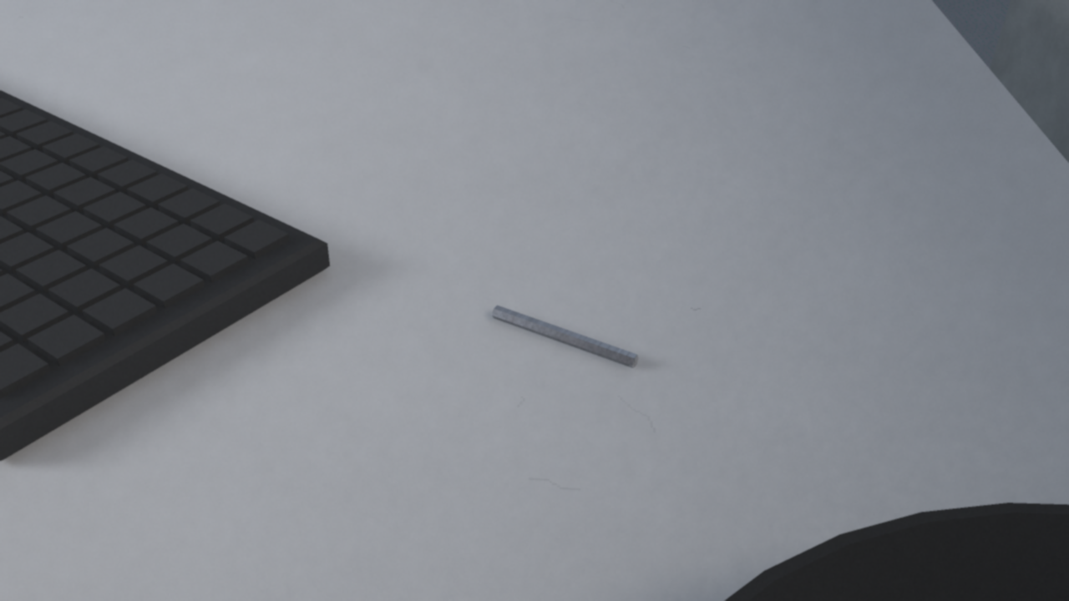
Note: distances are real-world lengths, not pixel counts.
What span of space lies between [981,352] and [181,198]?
0.972 feet

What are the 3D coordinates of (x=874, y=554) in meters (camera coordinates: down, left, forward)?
(0.055, -0.073, 0.213)

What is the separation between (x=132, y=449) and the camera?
0.957ft

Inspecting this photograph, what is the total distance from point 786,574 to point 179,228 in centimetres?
25.3

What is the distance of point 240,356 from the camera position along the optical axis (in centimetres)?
32.8

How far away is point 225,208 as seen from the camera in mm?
373

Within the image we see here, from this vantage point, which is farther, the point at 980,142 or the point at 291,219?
the point at 980,142

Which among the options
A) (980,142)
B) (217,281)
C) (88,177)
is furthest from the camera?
(980,142)

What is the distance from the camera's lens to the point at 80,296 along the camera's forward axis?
0.324 metres

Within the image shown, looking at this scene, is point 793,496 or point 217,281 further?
point 217,281

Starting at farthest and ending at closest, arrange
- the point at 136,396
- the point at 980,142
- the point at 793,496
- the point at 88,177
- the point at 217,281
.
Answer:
the point at 980,142 → the point at 88,177 → the point at 217,281 → the point at 136,396 → the point at 793,496

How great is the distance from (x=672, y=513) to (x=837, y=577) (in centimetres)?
7.2

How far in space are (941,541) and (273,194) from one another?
298 mm

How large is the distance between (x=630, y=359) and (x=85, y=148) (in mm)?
246

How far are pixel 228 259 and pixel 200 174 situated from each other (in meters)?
0.101

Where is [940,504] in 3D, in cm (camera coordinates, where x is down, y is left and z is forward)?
(5.8, -11.6, 28.2)

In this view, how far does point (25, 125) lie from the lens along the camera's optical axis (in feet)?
1.395

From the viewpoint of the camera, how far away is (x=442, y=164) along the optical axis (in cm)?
44.2

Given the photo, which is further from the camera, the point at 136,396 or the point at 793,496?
the point at 136,396

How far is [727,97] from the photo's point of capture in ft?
1.679

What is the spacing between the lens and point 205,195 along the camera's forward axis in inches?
14.97

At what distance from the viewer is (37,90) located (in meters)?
0.495

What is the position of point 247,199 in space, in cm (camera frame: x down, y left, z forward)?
(-4.2, 11.9, 41.3)
